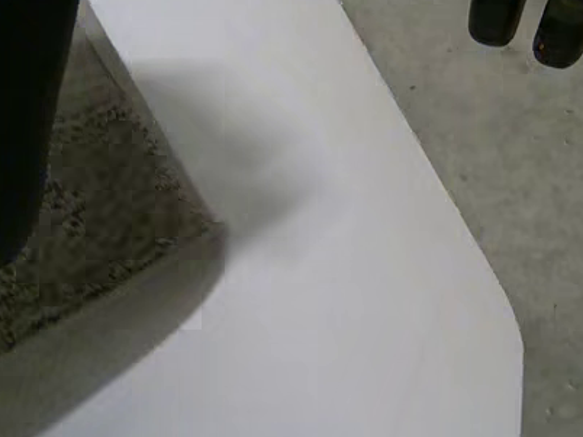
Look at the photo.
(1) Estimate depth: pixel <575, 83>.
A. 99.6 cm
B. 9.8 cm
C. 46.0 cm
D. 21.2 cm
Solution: C
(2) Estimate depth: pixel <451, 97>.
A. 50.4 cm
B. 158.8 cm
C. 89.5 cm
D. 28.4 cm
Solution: A
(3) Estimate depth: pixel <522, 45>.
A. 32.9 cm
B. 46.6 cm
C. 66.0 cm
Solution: B
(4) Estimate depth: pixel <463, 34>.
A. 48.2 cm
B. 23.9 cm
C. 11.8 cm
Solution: A
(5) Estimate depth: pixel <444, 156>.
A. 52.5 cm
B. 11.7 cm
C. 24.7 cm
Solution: A
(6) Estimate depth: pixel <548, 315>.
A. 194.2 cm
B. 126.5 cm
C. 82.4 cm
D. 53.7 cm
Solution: D
